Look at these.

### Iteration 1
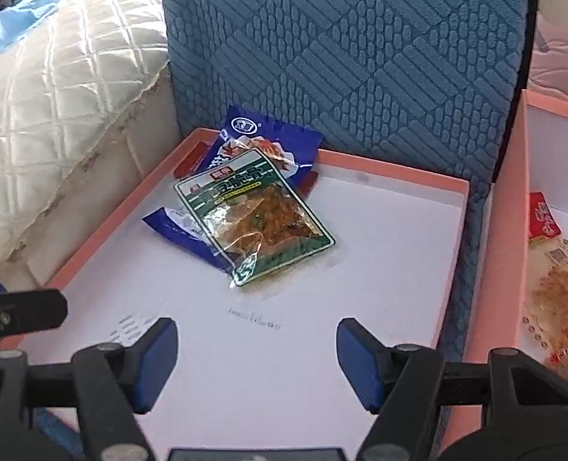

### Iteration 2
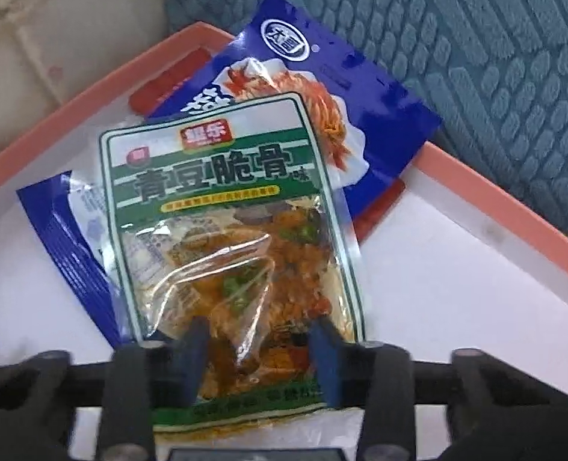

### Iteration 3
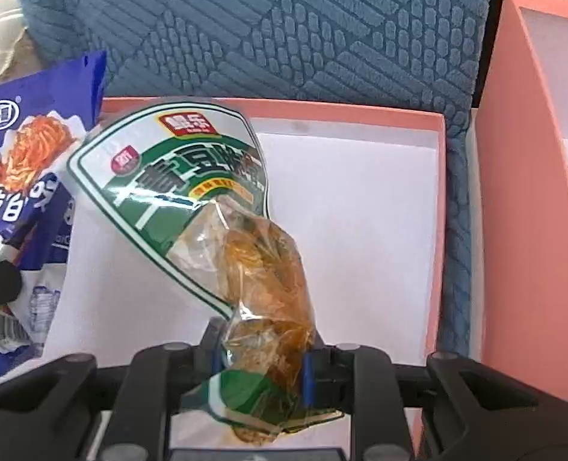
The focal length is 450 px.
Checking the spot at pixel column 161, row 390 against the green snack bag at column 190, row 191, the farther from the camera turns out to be the green snack bag at column 190, row 191.
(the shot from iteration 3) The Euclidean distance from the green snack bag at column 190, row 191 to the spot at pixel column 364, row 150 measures 21.6 cm.
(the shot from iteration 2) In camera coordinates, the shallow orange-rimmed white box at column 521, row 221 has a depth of 18.1 cm.
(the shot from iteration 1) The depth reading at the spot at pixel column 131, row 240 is 40.9 cm.
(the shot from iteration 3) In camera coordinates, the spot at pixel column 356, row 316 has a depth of 27.2 cm.
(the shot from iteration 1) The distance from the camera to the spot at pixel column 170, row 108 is 46.9 cm.
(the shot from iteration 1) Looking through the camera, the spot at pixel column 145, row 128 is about 43.6 cm away.
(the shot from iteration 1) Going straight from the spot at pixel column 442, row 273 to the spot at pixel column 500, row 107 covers 15.4 cm.
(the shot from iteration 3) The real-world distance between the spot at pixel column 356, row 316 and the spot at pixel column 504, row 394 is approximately 20.1 cm.
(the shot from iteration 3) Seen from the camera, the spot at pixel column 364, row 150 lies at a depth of 32.7 cm.
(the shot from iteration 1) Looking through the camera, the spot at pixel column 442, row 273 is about 36.3 cm away.
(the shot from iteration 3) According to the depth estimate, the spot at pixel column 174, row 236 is 13.0 cm from the camera.
